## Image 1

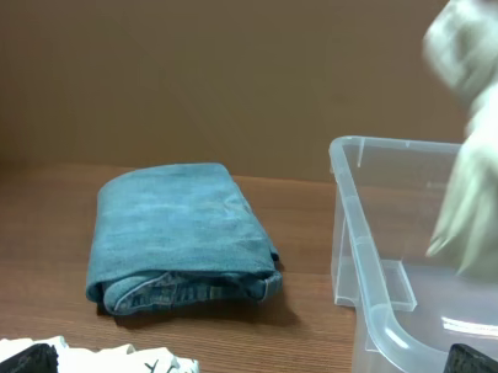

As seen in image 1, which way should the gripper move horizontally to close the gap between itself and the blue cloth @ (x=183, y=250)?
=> Left.
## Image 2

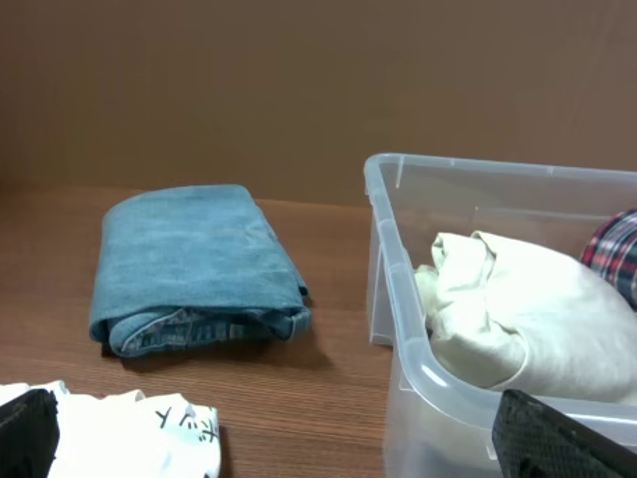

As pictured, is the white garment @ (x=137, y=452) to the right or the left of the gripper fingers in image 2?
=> Left.
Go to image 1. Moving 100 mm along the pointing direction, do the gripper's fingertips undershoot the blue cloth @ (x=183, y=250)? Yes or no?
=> Yes.
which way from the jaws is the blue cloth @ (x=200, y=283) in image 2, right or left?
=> Left.
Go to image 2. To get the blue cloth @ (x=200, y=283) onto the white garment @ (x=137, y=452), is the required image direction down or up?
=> Down.
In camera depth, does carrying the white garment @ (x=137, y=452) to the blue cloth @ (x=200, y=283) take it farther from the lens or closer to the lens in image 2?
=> Farther.
